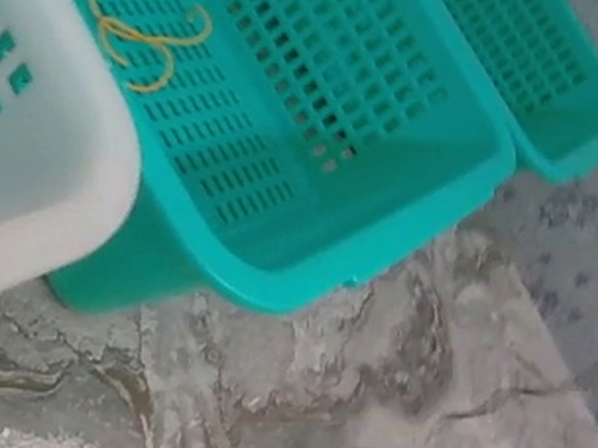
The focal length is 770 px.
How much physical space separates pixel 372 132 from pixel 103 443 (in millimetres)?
233

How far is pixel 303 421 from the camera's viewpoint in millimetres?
359

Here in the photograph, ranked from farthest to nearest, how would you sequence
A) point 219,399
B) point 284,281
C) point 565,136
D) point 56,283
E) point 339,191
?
point 565,136 > point 339,191 > point 219,399 > point 56,283 > point 284,281

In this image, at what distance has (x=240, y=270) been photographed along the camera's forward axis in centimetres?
21.0

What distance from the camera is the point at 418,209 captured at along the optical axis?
11.86 inches

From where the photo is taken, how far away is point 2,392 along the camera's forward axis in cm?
25.4

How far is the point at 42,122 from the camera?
0.198 m

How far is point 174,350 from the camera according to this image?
0.321 m

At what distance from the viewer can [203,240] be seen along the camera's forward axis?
0.205 metres

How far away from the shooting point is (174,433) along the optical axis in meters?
0.300

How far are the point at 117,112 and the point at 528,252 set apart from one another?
54.8 centimetres

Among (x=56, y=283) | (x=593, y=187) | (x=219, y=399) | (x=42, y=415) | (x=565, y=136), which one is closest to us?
(x=42, y=415)

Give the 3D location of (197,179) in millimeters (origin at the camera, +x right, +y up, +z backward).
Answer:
(-50, 21, -380)

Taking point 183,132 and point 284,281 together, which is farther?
point 183,132

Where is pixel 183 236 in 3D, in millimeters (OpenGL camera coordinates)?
(-30, -3, -201)

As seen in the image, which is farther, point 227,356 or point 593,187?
point 593,187

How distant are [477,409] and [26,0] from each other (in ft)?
1.212

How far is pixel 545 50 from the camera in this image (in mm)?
639

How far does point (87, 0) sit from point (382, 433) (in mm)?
264

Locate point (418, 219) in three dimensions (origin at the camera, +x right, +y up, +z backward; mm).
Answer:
(44, 1, -298)

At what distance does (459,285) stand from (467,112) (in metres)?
0.157

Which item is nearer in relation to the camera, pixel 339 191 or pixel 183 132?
pixel 183 132

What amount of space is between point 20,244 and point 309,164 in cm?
29.5
